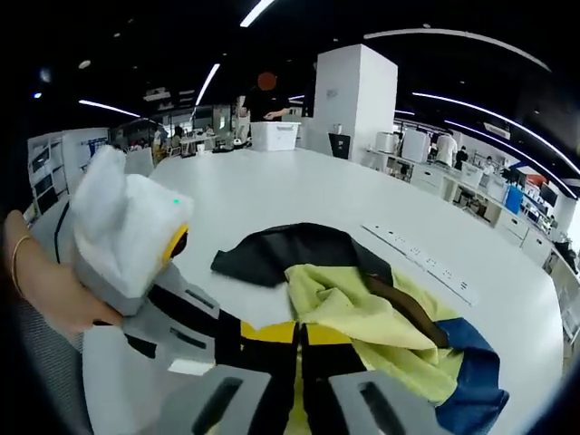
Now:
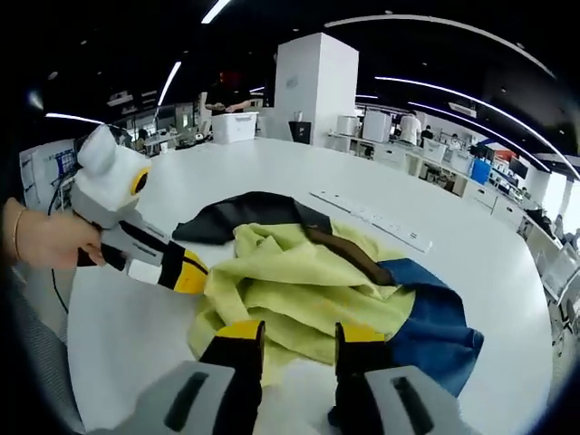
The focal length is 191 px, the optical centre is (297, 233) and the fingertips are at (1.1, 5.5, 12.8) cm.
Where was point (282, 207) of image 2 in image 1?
[337, 245]
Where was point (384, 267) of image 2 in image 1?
[441, 328]
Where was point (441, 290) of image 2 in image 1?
[487, 353]
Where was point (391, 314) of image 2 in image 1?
[441, 381]
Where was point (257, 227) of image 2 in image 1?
[312, 269]
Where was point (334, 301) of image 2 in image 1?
[395, 364]
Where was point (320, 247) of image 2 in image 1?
[382, 302]
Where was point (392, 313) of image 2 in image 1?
[443, 378]
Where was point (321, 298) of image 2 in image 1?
[384, 361]
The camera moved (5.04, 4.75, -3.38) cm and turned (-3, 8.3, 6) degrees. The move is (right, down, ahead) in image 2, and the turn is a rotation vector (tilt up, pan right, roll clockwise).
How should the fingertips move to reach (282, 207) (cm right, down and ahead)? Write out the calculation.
In image 1: (337, 245)
Lens distortion: small
With the camera's turn undone = (337, 245) rotated by (3, -8.3, -6) degrees = (309, 232)
Parallax in x = 309 - 282 = 27 px
Pixels from centre = 309 - 297 = 12 px
Depth = (focal length * move right - pixels from centre * move ahead) / parallax = (191 * 5.04 - 12 * (-3.38)) / 27 = (962.64 - (-40.56)) / 27 = 1003.2 / 27 = 37.2 cm
Right of the camera ≈ -3.1 cm
Down from the camera ≈ -4.9 cm
Offset = (right, down, depth) - fingertips = (-3.1, -4.9, 37.2) - (1.1, 5.5, 12.8) = (-4.2, -10.4, 24.4) cm
Between the fingers? no
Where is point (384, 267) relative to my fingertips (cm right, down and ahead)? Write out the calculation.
In image 1: (441, 328)
Lens distortion: too large to triangulate
Estimated depth ≈ 22.8 cm
Right of the camera ≈ 11.3 cm
Down from the camera ≈ 4.5 cm
Offset = (right, down, depth) - fingertips = (11.3, 4.5, 22.8) - (1.1, 5.5, 12.8) = (10.2, -1.0, 10.0) cm
Between the fingers? no
